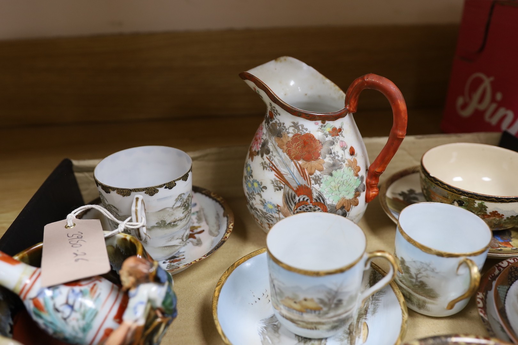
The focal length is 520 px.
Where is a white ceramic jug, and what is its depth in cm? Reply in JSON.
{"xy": [312, 143], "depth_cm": 37.7}
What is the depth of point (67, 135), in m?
0.574
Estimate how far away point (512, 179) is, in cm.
46.3
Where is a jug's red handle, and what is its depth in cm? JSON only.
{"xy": [394, 131], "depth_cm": 38.3}
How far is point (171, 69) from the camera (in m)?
0.577
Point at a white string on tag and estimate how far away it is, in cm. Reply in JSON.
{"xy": [106, 214], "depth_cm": 36.1}
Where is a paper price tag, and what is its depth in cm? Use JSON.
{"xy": [73, 252], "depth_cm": 31.7}
